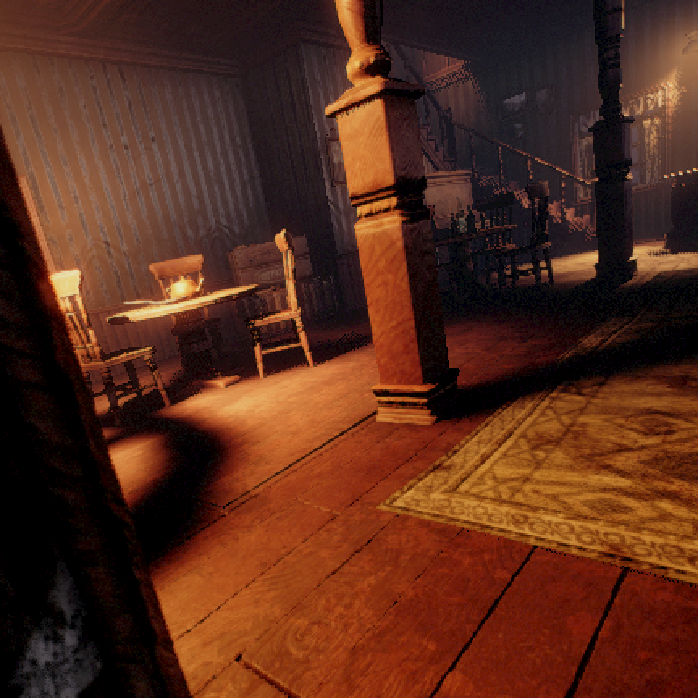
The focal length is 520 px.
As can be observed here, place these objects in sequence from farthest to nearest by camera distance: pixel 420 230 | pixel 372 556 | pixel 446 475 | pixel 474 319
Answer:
pixel 474 319 > pixel 420 230 > pixel 446 475 > pixel 372 556

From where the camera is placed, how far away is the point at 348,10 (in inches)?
102

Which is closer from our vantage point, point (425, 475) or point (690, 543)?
point (690, 543)

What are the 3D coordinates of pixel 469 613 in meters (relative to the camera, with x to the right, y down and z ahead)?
(0.32, 0.71, 1.35)

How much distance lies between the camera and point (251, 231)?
8.53 metres

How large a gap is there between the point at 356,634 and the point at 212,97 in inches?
328

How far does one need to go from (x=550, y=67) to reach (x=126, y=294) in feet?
29.8

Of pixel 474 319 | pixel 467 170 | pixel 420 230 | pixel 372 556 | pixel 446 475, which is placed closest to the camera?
pixel 372 556

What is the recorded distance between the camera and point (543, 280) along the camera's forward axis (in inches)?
294

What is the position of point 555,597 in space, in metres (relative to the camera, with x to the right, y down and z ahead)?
(0.55, 0.67, 1.37)

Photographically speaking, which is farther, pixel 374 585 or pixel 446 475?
pixel 446 475

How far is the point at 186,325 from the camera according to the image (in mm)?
4679

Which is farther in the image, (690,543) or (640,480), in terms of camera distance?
(640,480)

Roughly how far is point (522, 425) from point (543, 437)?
161mm

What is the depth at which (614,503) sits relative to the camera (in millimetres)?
1724

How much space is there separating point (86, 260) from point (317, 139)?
373 cm

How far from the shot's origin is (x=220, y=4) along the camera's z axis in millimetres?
6510

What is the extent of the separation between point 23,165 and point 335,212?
13.8 ft

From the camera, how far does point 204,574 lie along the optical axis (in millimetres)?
1709

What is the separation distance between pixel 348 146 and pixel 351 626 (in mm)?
2220

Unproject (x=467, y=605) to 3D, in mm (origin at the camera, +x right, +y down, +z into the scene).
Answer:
(324, 707, 1381)

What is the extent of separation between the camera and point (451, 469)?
217 centimetres

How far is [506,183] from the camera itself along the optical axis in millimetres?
11152
